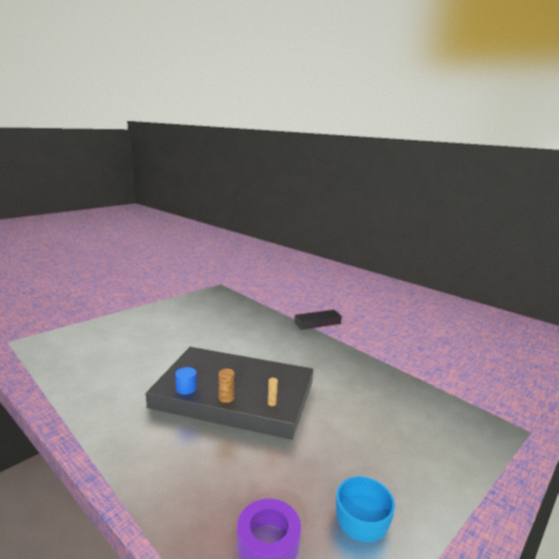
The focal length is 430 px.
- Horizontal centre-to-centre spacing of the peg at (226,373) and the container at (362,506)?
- 197 mm
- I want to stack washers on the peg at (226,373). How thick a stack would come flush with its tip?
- 34 mm
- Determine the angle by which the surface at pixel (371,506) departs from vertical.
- 90°
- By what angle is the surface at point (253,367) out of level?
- 0°
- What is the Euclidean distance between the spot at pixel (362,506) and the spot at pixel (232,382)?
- 188 mm
